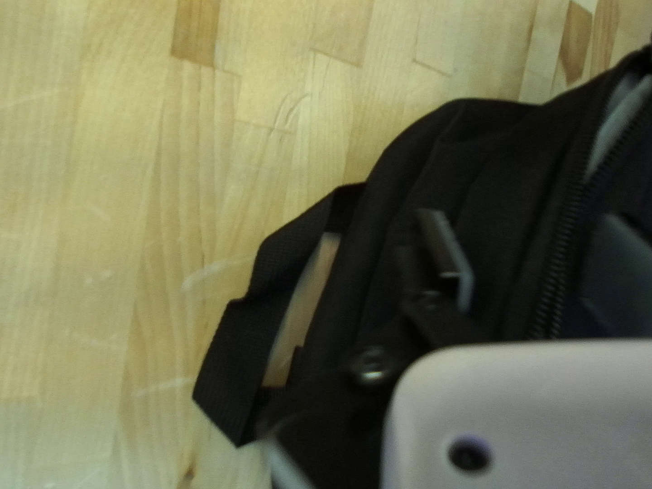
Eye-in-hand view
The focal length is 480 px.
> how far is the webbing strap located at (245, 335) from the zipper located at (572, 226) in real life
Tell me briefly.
roughly 135 mm
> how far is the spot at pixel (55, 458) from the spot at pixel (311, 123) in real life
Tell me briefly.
roughly 171 mm
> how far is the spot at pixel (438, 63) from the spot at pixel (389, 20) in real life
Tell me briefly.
roughly 37 mm
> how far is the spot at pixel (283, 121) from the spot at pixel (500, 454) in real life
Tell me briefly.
roughly 170 mm
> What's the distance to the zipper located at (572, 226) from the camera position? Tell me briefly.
That's 147 mm.
